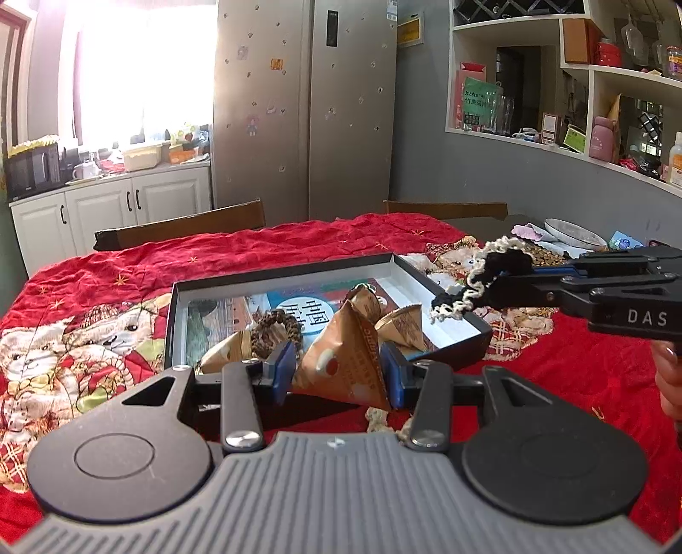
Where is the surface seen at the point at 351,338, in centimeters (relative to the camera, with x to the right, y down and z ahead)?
(0.6, 2.8, 13.1)

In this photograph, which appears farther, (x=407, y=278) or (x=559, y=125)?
(x=559, y=125)

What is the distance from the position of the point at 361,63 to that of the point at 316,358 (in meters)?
1.58

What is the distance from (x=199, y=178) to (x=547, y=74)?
2344mm

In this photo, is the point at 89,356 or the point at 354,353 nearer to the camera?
the point at 354,353

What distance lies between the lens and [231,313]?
369mm

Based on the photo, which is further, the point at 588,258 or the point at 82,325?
the point at 82,325

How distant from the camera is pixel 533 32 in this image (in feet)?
2.59

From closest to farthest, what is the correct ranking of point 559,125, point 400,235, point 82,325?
point 82,325 < point 400,235 < point 559,125

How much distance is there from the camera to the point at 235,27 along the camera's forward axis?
1.02 meters

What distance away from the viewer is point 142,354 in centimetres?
29.5

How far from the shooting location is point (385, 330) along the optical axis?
0.33 metres

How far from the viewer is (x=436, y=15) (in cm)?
111.3

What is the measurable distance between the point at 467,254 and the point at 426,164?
1020 mm

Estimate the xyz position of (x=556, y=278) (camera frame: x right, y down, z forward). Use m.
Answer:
(0.121, 0.004, 0.144)

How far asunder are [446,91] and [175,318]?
144.0 centimetres

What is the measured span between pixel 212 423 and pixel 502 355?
12.04 inches

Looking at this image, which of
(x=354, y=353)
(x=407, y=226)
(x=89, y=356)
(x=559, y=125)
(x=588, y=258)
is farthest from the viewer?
(x=559, y=125)

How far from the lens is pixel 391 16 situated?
4.058 feet

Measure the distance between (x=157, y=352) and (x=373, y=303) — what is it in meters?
0.25

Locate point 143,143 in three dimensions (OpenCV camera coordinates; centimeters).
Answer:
(-114.2, -74.8, 150.9)

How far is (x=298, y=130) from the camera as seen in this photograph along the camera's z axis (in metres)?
1.35

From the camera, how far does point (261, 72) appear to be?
3.811 feet
